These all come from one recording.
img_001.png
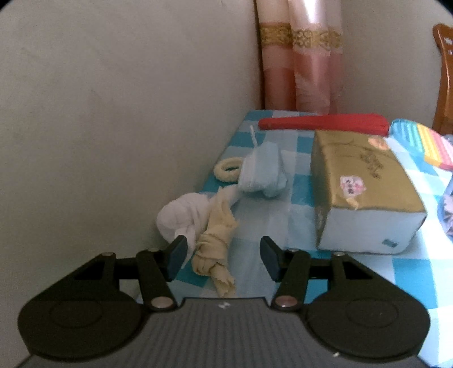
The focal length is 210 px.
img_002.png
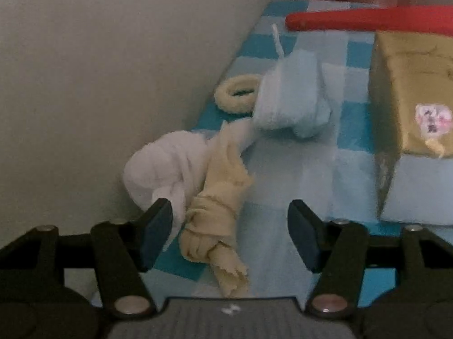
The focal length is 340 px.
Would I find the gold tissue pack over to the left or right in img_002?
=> right
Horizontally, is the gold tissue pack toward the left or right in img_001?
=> right
